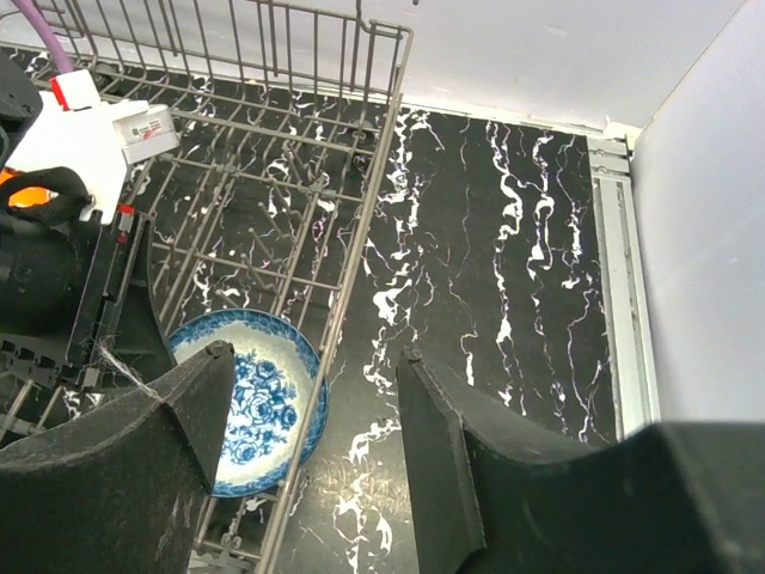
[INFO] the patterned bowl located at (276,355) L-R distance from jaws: left by 3.4 centimetres
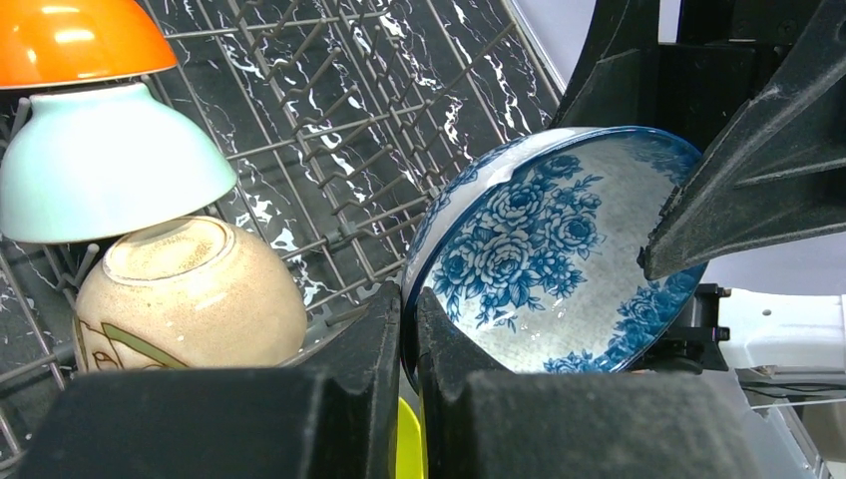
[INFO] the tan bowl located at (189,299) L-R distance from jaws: left by 9.9 centimetres
